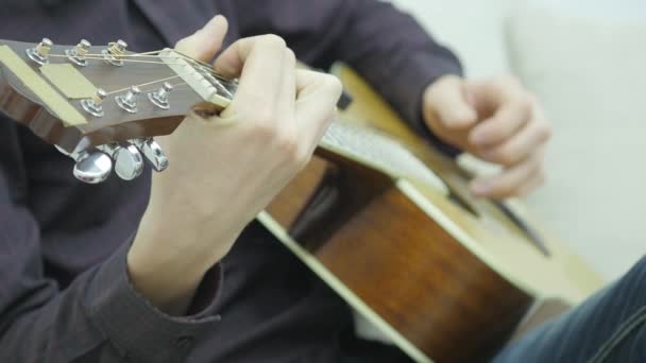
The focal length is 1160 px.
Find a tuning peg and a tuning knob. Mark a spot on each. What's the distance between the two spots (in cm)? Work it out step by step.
Tuning peg: pixel (89, 166), depth ≈ 75.6 cm
Tuning knob: pixel (124, 160), depth ≈ 79.5 cm
Difference in the image plane ≈ 1.7 cm
Depth difference = 79.5 − 75.6 = 3.9 cm
Total distance = √(difference in the image plane² + depth difference²) = √(1.7² + 3.9²) = 4.3 cm
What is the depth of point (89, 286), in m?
1.022
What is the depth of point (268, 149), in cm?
88.4
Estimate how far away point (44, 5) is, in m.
1.102
